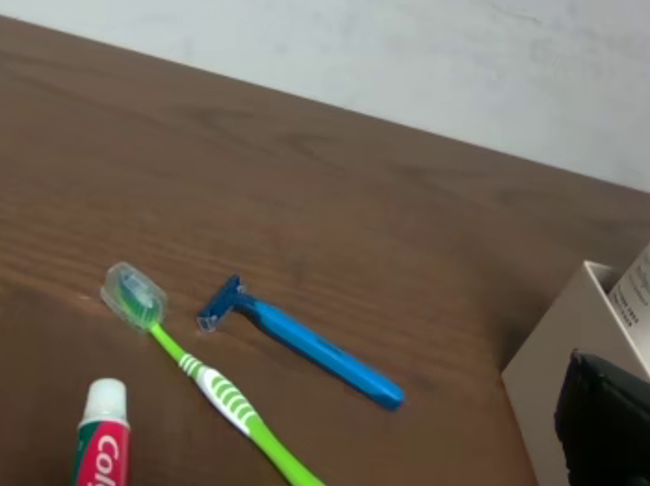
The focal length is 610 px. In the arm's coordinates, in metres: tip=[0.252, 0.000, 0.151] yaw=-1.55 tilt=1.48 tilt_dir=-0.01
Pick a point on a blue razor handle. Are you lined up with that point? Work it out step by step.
Blue razor handle: at (277, 323)
Where the gripper would land if it went straight down: below the image
Error right in the image ≈ 0.057 m
Error up in the image ≈ 0.174 m
Image right, in the arm's axes = (cos(yaw), sin(yaw)) = (cos(-1.55), sin(-1.55)) = (0.021, -1.000)
Image up, in the arm's axes = (-sin(yaw), cos(yaw)) = (1.000, 0.021)
Move = error right · image right + error up · image up = 0.057 · (0.021, -1.000) + 0.174 · (1.000, 0.021) = (0.175, -0.053) m
New position = tip + move = (0.252, 0.000) + (0.175, -0.053) = (0.427, -0.053) m
Distance to move = √(0.175² + (-0.053)²) = 0.183 m
Lined up (within 0.02 m)? 0.183 ≥ 0.02, so no
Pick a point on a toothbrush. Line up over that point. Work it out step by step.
Toothbrush: at (132, 295)
Where the gripper would land if it went straight down: below the image
Error right in the image ≈ -0.022 m
Error up in the image ≈ 0.173 m
Image right, in the arm's axes = (cos(yaw), sin(yaw)) = (cos(-1.55), sin(-1.55)) = (0.021, -1.000)
Image up, in the arm's axes = (-sin(yaw), cos(yaw)) = (1.000, 0.021)
Move = error right · image right + error up · image up = -0.022 · (0.021, -1.000) + 0.173 · (1.000, 0.021) = (0.173, 0.026) m
New position = tip + move = (0.252, 0.000) + (0.173, 0.026) = (0.425, 0.026) m
Distance to move = √(0.173² + 0.026²) = 0.175 m
Already lined up (within 0.02 m)? 0.175 ≥ 0.02, so no
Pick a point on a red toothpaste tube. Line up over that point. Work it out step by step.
Red toothpaste tube: at (103, 429)
Where the gripper would land if it went straight down: below the image
Error right in the image ≈ -0.021 m
Error up in the image ≈ 0.087 m
Image right, in the arm's axes = (cos(yaw), sin(yaw)) = (cos(-1.55), sin(-1.55)) = (0.021, -1.000)
Image up, in the arm's axes = (-sin(yaw), cos(yaw)) = (1.000, 0.021)
Move = error right · image right + error up · image up = -0.021 · (0.021, -1.000) + 0.087 · (1.000, 0.021) = (0.087, 0.023) m
New position = tip + move = (0.252, 0.000) + (0.087, 0.023) = (0.339, 0.023) m
Distance to move = √(0.087² + 0.023²) = 0.090 m
Already lined up (within 0.02 m)? 0.090 ≥ 0.02, so no
